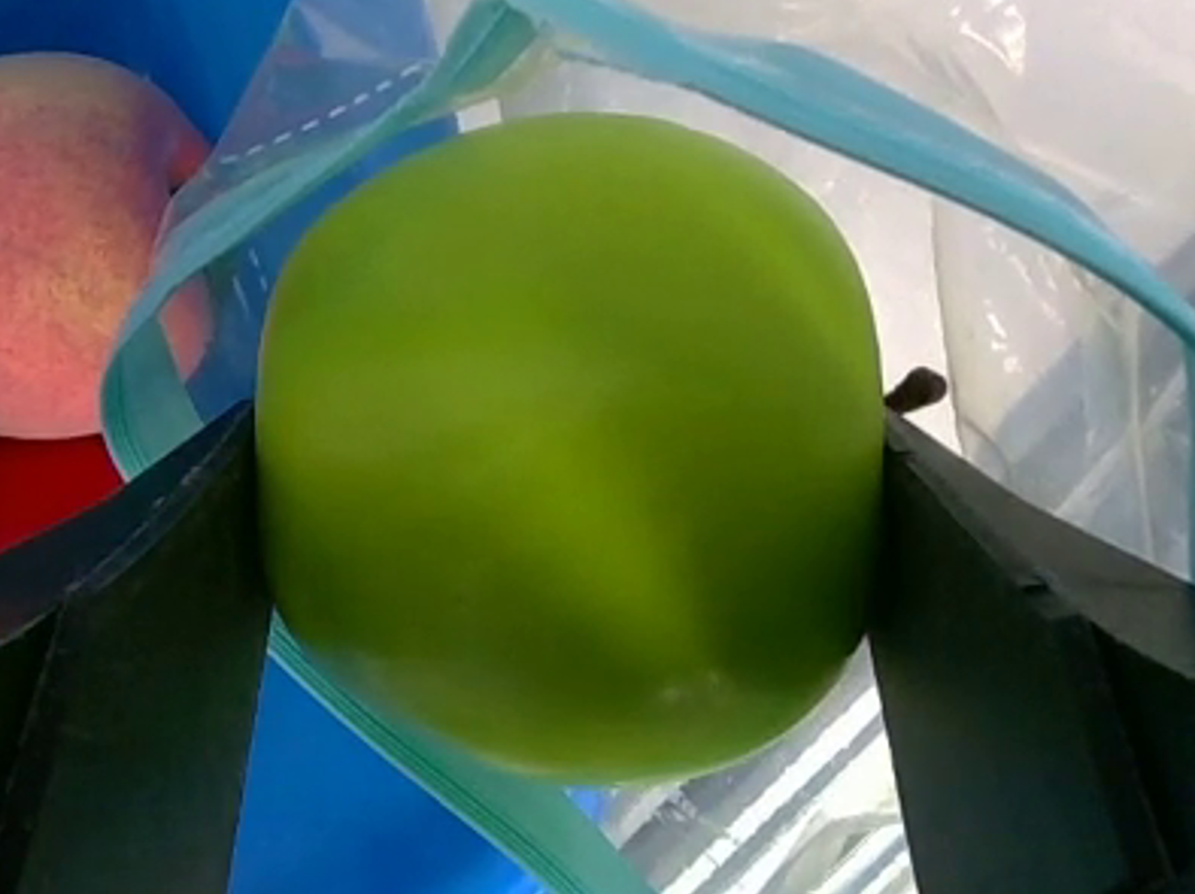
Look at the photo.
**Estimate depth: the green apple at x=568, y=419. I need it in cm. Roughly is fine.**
Approximately 11 centimetres.

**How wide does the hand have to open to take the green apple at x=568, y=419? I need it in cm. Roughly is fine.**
Approximately 7 centimetres.

